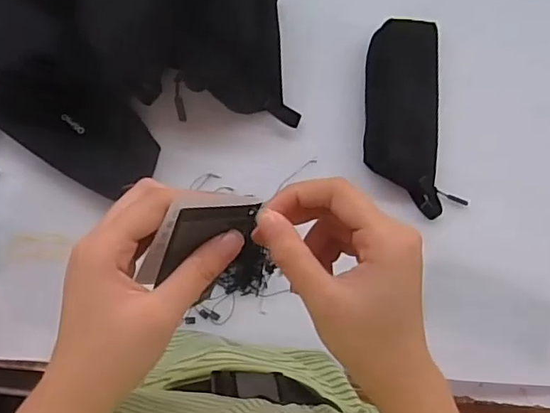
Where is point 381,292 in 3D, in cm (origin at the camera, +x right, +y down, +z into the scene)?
(5.4, 4.3, 26.7)

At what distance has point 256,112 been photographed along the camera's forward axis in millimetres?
604

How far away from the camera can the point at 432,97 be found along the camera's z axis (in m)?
0.634

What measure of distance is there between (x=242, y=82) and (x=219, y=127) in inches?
2.22

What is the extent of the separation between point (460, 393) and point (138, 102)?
18.90 inches

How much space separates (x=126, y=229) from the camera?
0.273 m

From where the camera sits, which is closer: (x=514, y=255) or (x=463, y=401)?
(x=463, y=401)

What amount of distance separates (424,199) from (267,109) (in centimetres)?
20.3

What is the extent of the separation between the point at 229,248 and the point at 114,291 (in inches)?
2.47

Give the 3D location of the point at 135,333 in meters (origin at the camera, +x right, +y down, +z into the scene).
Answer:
(-0.067, 0.062, 0.262)

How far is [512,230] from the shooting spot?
0.724 metres

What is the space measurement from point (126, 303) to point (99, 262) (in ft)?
0.077

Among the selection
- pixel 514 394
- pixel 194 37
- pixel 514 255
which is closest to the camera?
pixel 194 37

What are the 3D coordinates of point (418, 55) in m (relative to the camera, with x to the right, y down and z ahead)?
(0.164, -0.170, 0.629)

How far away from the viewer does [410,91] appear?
621mm

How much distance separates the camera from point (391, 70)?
0.621 metres

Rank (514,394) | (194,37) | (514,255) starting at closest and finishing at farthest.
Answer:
1. (194,37)
2. (514,394)
3. (514,255)

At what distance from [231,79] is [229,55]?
0.023 m

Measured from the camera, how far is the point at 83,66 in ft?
1.723

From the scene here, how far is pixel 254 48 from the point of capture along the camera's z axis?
56.8cm

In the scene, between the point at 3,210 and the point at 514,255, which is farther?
the point at 514,255

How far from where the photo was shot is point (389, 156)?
2.012 ft

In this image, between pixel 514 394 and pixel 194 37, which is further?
pixel 514 394
